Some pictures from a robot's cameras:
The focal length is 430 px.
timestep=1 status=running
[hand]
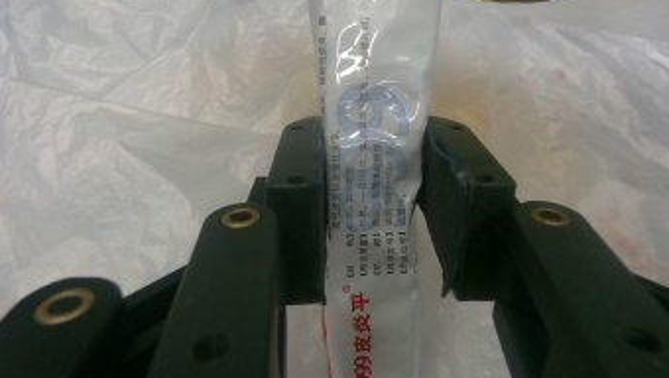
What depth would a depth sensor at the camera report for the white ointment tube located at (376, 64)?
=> That's 0.085 metres.
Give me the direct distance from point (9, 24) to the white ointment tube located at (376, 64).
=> The distance is about 0.162 metres.
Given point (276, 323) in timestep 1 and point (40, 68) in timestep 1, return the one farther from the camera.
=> Point (40, 68) in timestep 1 is deeper.
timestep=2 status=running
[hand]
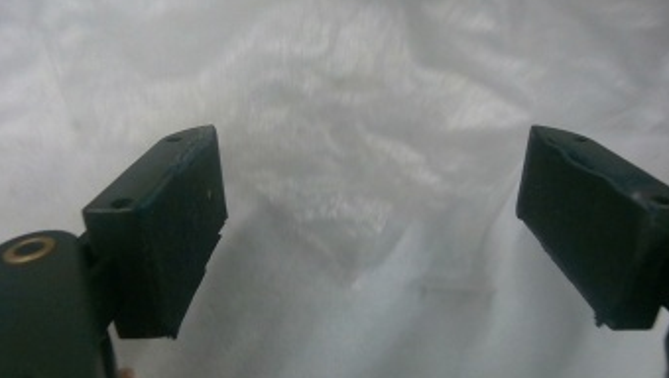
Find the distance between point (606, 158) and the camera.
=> The camera is 0.084 metres from point (606, 158).
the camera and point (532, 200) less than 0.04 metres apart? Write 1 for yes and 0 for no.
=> 0
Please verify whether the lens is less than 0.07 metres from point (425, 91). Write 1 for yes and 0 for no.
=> 0
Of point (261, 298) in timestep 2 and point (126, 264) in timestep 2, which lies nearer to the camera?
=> It looks like point (126, 264) in timestep 2 is nearer.
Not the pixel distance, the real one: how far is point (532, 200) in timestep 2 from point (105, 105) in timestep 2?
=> Close to 0.117 metres.
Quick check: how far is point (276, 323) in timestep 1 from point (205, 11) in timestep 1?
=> Roughly 0.160 metres in a straight line.
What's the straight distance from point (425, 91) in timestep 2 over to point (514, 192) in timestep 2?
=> About 0.040 metres apart.
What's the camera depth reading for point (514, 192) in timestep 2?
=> About 0.119 metres from the camera.
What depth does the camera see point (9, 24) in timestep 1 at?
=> It's about 0.168 metres away.
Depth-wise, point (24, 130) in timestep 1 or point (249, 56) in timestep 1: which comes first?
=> Point (24, 130) in timestep 1 is in front.
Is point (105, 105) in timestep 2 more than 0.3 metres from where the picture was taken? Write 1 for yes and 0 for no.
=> 0
